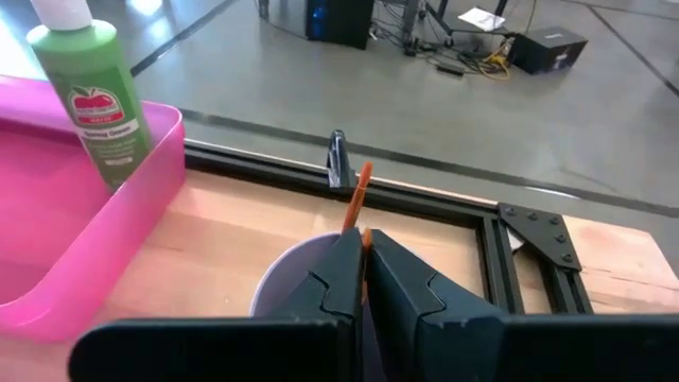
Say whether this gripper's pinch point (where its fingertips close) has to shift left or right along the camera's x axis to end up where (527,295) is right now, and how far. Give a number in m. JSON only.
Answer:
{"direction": "right", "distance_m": 0.144}

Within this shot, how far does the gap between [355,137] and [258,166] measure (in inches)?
58.88

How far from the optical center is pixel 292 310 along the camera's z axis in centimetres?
6.0

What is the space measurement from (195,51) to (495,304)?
8.051ft

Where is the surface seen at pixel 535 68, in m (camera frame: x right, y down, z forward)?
(1.456, -0.880, 2.521)

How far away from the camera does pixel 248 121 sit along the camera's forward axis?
5.896 feet

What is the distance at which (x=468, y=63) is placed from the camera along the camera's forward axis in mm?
2576

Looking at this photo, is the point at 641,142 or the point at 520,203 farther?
the point at 641,142

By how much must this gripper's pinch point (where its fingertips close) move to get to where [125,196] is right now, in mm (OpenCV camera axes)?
(-154, -12, 123)

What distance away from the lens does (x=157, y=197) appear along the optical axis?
279 millimetres

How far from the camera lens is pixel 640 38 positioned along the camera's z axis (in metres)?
3.345

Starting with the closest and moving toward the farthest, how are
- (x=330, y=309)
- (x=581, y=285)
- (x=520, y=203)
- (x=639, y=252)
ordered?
(x=330, y=309), (x=581, y=285), (x=639, y=252), (x=520, y=203)

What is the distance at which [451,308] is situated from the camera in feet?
0.199

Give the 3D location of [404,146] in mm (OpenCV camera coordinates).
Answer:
(347, -212, 1791)

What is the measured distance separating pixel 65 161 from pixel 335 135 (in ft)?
0.850

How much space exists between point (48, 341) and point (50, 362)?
0.013 m

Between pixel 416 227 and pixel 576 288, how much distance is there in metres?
0.133

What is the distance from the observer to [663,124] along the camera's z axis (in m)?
2.244

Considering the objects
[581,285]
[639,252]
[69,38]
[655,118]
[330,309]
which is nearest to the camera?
[330,309]

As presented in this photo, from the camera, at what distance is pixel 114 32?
0.229 meters

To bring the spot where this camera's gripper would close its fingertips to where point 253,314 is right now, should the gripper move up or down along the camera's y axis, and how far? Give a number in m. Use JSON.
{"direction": "down", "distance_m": 0.024}

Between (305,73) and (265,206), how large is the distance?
2022mm

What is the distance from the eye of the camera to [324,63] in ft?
7.616

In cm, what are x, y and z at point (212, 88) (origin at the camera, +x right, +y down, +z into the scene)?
(-71.7, -57.0, 197.5)

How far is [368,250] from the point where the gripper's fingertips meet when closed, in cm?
1.7
